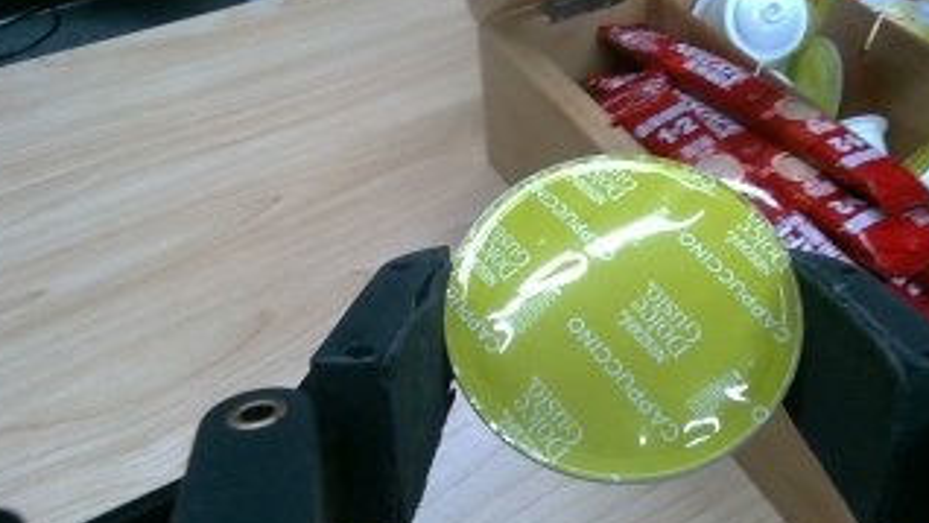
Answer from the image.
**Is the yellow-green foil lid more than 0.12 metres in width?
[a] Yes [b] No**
b

